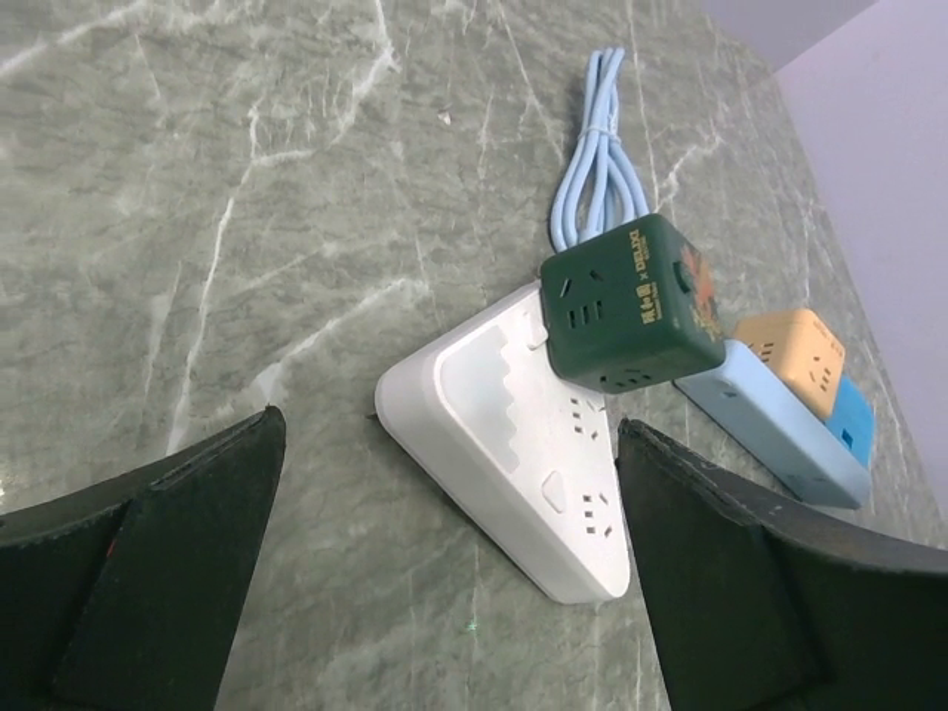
Sideways, where's the dark green cube plug at pixel <630, 311> compared to the fingertips? Use a full sentence.
The TCP must translate sideways to align with the dark green cube plug at pixel <630, 311>, by 0.065 m to the right.
How far ahead of the fingertips is the dark green cube plug at pixel <630, 311>, measured along the gripper's pointing direction? Use a full sentence.
In the pointing direction, the distance still to close between the jaws and the dark green cube plug at pixel <630, 311> is 0.074 m.
